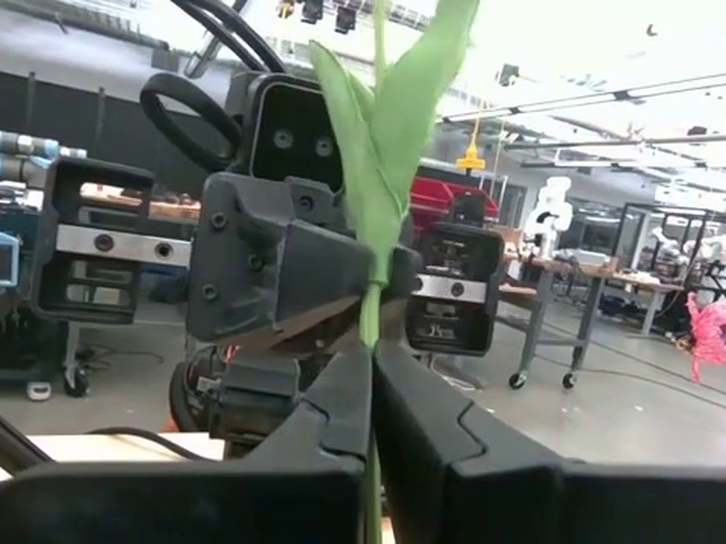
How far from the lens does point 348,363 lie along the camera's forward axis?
0.298 ft

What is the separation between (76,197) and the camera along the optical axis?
161 millimetres

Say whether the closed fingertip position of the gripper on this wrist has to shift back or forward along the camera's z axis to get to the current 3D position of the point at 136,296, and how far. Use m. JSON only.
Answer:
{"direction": "forward", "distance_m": 0.060}

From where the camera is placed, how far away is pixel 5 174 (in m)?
1.950

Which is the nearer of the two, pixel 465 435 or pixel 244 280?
pixel 465 435

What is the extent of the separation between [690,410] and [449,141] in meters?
3.222

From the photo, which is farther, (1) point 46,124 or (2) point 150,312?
(1) point 46,124

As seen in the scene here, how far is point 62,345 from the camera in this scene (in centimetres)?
232.1

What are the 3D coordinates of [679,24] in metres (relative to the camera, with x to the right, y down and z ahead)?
(2.512, -1.970, 4.083)

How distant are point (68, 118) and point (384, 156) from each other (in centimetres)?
433.6

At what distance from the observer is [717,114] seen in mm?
5112

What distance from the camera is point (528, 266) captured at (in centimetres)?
367.9

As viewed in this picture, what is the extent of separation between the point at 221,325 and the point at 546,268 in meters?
3.673

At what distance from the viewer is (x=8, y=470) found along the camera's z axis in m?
0.351

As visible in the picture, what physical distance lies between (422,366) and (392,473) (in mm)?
20

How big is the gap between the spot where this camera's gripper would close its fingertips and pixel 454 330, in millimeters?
119

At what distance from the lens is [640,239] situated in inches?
210.01

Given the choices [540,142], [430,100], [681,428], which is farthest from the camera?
[540,142]

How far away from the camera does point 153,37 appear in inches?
177.31

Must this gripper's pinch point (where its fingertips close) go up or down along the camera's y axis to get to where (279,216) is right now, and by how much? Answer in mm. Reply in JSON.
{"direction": "up", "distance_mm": 38}

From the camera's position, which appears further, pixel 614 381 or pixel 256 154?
pixel 614 381

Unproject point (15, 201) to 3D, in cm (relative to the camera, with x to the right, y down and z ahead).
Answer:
(-150.8, -30.6, 198.7)

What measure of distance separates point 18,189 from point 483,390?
2964mm

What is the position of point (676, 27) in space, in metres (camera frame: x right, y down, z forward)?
(2.504, -1.959, 4.108)

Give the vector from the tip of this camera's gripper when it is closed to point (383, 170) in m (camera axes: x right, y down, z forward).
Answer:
(0.004, -0.045, 0.017)

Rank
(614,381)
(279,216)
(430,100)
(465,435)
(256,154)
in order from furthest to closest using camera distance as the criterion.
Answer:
(614,381) → (256,154) → (279,216) → (430,100) → (465,435)

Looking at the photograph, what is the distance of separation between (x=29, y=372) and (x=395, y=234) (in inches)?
101.02
